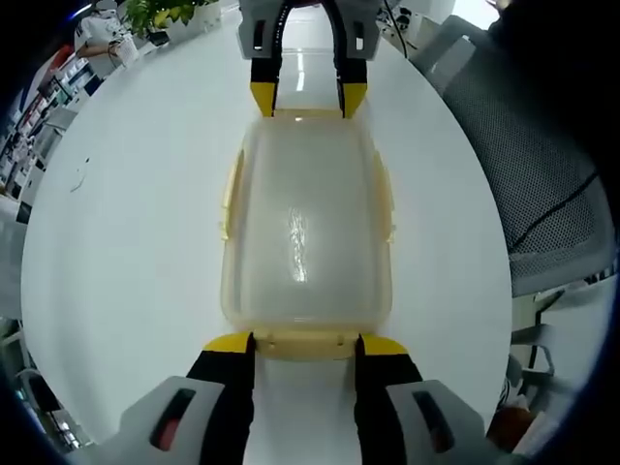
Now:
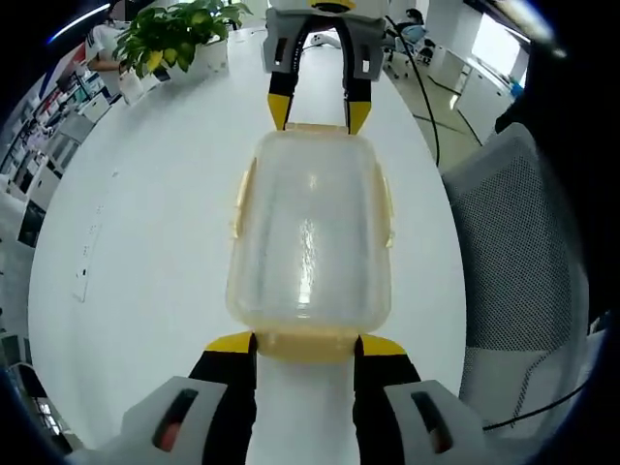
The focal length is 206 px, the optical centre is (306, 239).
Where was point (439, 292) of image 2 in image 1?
[425, 101]
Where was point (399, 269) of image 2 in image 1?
[385, 82]
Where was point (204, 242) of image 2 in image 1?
[222, 80]
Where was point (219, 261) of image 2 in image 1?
[235, 84]
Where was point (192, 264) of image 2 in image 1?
[210, 92]
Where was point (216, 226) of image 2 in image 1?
[232, 72]
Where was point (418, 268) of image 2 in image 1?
[401, 85]
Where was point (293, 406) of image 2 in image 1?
[313, 162]
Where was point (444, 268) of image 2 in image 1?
[424, 91]
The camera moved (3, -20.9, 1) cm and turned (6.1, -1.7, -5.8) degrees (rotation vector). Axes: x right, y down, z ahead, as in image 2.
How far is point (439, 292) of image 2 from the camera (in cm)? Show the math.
In image 1: (425, 101)
Lens distortion: too large to triangulate
Depth by eye ≈ 19.7 cm
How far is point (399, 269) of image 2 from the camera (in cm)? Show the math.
In image 1: (385, 82)
Lens distortion: too large to triangulate
Depth by eye ≈ 20.7 cm
